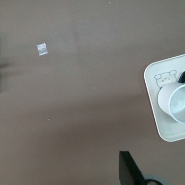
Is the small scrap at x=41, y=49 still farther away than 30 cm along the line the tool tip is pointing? yes
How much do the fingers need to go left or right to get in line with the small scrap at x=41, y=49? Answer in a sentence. Compared with the fingertips, the small scrap at x=41, y=49 sits off to the side by 7.4 cm left.
